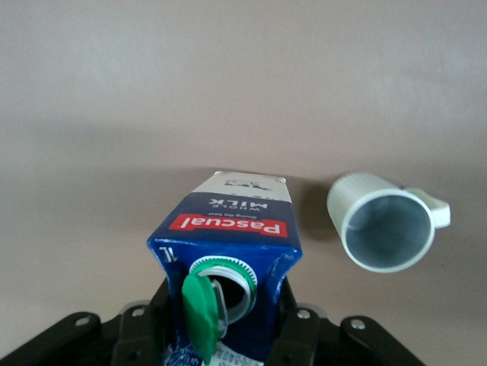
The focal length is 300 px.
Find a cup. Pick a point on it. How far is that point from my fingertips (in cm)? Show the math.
Where the fingertips would meet: pixel (227, 298), depth ≈ 16.4 cm
Cup: pixel (386, 223), depth ≈ 35.1 cm
Forward = object depth − fingertip depth = 35.1 − 16.4 = 18.7 cm
Right of the fingertips ≈ 17.8 cm
Down from the fingertips ≈ -1.8 cm
Distance = √(forward² + right² + down²) = √(18.7² + 17.8² + (-1.8)²) = 25.9 cm
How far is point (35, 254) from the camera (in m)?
0.42
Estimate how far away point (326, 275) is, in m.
0.40
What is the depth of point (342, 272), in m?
0.39
